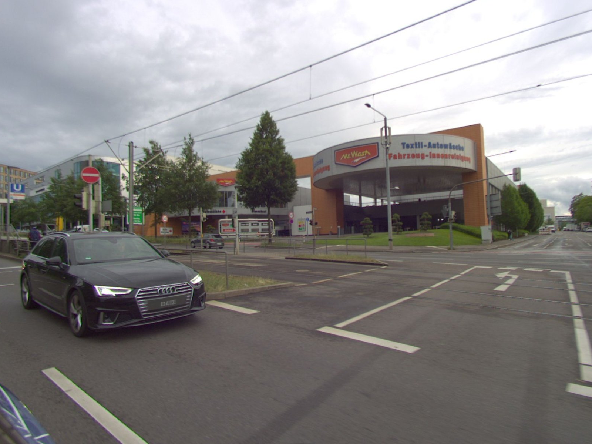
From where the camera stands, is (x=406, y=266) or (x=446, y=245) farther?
(x=446, y=245)

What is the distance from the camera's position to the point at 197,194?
47.8 m

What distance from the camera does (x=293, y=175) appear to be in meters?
39.0

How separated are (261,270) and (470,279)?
7.49 m

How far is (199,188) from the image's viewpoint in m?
47.2

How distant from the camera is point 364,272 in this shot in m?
13.6

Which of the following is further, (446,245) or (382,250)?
(446,245)

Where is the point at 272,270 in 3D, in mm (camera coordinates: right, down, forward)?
(-944, 1862, 14654)

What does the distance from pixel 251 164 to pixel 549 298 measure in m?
32.4

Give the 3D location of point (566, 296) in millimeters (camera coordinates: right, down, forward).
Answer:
(6093, 1634, 8177)

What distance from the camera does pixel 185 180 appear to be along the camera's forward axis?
47348 millimetres

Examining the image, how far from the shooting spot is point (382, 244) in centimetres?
3838

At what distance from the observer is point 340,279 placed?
38.1 feet

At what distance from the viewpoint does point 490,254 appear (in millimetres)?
25704

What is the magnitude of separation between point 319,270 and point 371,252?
16.9 m

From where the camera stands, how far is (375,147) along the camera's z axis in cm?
5704

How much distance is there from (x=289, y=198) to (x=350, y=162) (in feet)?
74.6

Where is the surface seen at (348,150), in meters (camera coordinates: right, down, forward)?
(8.54, -11.20, 59.37)

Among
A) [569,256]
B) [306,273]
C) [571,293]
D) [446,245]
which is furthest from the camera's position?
[446,245]

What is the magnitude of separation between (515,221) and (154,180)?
62.9 m

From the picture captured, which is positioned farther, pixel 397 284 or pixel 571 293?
pixel 397 284

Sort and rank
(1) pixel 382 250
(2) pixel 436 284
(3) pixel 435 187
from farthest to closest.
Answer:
(3) pixel 435 187 → (1) pixel 382 250 → (2) pixel 436 284

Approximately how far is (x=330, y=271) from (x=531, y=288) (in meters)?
6.71
